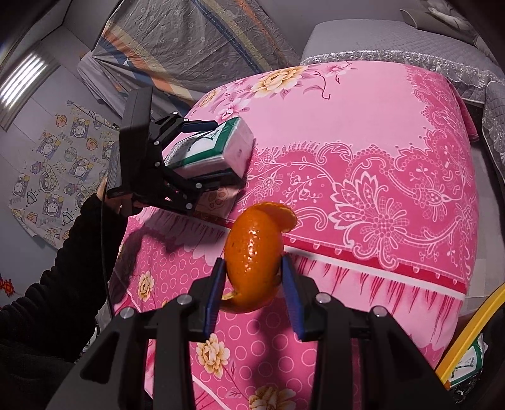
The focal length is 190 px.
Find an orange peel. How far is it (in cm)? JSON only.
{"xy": [252, 252], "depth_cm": 11.1}
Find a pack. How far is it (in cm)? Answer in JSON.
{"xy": [218, 148], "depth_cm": 23.3}
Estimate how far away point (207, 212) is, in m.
0.272
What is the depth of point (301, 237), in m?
0.179
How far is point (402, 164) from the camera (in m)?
0.144
